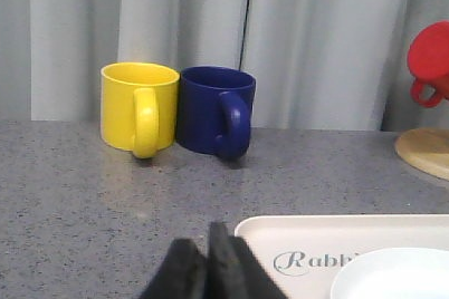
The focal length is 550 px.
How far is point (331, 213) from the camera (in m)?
0.525
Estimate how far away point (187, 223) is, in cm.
48.4
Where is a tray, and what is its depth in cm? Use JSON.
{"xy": [302, 251], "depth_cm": 45.7}
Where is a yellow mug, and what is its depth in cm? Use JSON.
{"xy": [139, 104], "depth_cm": 56.7}
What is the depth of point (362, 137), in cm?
71.9
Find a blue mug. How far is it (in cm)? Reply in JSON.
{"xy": [216, 96], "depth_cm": 59.0}
